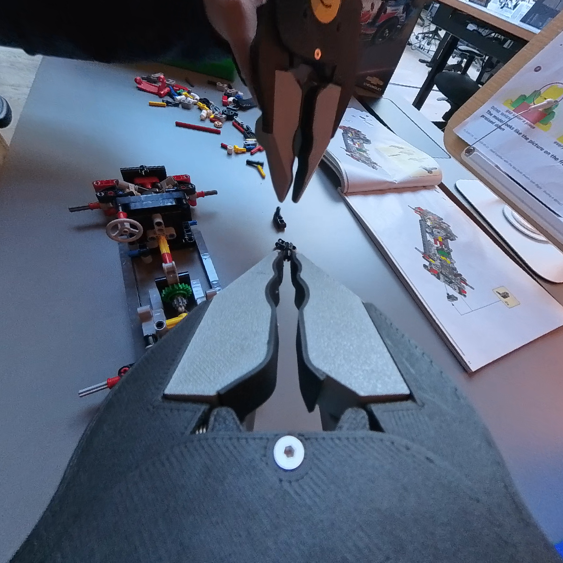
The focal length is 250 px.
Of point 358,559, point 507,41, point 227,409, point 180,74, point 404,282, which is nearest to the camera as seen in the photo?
point 358,559

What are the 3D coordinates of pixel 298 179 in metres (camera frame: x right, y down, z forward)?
(0.016, -0.100, 0.245)

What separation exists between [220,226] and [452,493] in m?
0.272

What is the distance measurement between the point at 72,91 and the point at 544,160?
2.086 ft

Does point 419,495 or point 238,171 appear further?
point 238,171

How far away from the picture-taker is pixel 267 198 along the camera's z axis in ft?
1.059

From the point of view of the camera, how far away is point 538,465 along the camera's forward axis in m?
0.203

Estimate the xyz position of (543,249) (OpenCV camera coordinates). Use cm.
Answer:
(40.5, -5.0, 38.1)

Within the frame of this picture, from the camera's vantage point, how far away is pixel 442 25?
163.1cm

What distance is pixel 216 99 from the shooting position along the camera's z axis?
44.0cm

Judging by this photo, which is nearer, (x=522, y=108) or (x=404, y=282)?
(x=404, y=282)

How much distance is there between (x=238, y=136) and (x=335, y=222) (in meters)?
0.209

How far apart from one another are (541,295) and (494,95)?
0.283 meters

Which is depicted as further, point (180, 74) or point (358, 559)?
point (180, 74)

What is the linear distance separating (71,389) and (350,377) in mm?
193

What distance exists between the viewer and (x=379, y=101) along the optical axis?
0.609 meters

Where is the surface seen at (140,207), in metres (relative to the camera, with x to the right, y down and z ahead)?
(-0.113, -0.060, 0.205)

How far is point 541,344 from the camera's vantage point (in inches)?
10.87

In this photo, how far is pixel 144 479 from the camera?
0.047 m

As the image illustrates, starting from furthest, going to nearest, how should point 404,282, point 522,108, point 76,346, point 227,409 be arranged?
point 522,108 → point 404,282 → point 76,346 → point 227,409

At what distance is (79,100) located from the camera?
1.163 feet

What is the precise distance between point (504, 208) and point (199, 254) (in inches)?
19.80

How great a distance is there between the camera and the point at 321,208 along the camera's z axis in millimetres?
333
